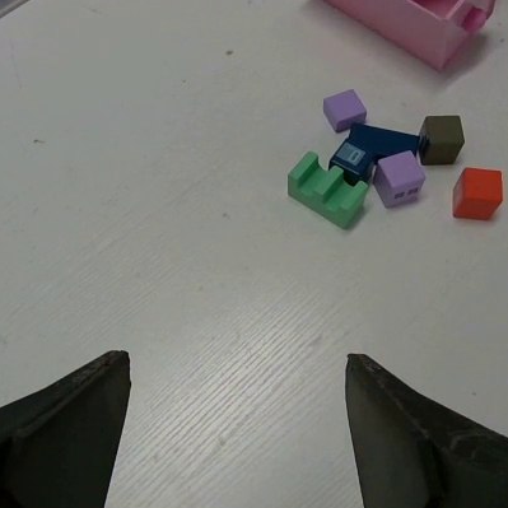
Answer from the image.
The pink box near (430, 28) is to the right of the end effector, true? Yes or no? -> yes
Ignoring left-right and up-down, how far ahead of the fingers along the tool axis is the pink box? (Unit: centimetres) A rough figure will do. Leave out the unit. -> 40
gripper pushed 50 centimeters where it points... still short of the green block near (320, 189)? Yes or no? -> no
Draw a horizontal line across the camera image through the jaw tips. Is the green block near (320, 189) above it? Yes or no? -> yes
